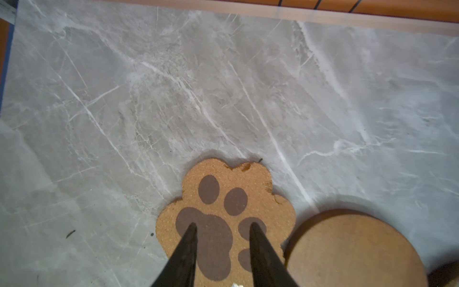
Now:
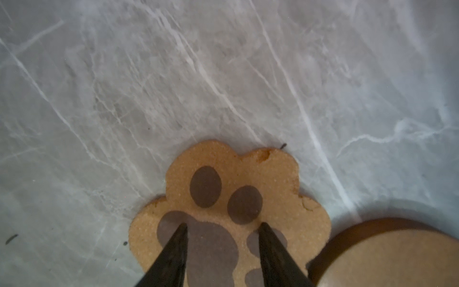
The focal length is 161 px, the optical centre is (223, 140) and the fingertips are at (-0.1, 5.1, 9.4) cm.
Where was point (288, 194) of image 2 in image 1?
[264, 193]
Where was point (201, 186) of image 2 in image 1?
[205, 189]
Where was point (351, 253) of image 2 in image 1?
[310, 233]
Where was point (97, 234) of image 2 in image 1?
[132, 228]
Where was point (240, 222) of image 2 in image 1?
[233, 214]
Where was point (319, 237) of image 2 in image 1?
[288, 223]
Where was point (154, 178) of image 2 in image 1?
[173, 185]
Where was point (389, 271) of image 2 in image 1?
[337, 246]
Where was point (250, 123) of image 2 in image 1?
[237, 145]
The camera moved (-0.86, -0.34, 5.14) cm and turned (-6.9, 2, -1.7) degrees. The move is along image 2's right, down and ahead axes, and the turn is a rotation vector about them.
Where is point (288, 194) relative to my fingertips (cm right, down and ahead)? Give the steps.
Match in image 1: (264, 193)
Lens distortion: small
Without the rotation = (264, 193) rotated by (6.9, -2, 1.7) degrees = (256, 173)
Disparity in x = 256 − 288 = -32 px
Pixels from centre = 256 − 223 = 33 px
Depth = (focal length × move right − pixels from centre × move ahead) / disparity = (161 × (-0.86) − 33 × 5.14) / (-32) = (-138.46 − 169.62) / (-32) = -308.08 / (-32) = 9.6 cm
Right of the camera ≈ 3.9 cm
Down from the camera ≈ 3.0 cm
From the fingertips = (right, down, depth) − fingertips = (3.9, 3.0, 9.6) − (-0.1, 5.1, 9.4) = (4.0, -2.1, 0.2) cm
Would closing now pinch that exact spot? maybe
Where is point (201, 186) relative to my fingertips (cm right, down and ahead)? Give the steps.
Match in image 1: (205, 189)
Lens distortion: small, but non-square pixels can throw off triangulation
Depth ≈ 10.1 cm
Right of the camera ≈ -1.4 cm
Down from the camera ≈ 2.7 cm
From the fingertips = (right, down, depth) − fingertips = (-1.4, 2.7, 10.1) − (-0.1, 5.1, 9.4) = (-1.3, -2.4, 0.7) cm
Would closing now pinch that exact spot? no
